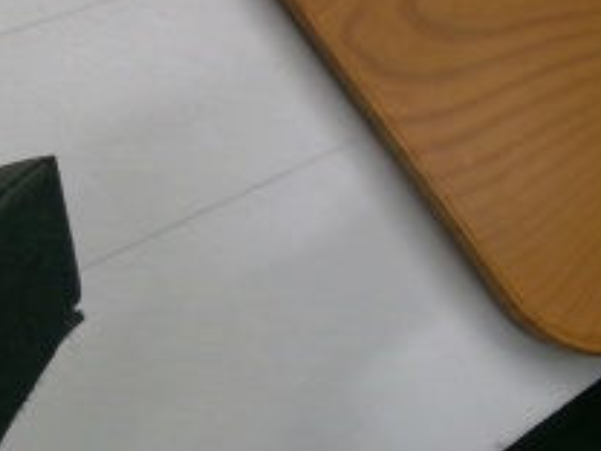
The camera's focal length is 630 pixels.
- Can you tell how far pixel (559, 293) is from the camera?
A) 5.1 in B) 11.5 in C) 7.6 in
- C
- Is pixel (270, 252) farther from the camera than pixel (446, 7)?
A) Yes B) No
- B
- Let me know whether pixel (125, 4) is farther from the camera than 6.4 in.
A) Yes B) No
- A
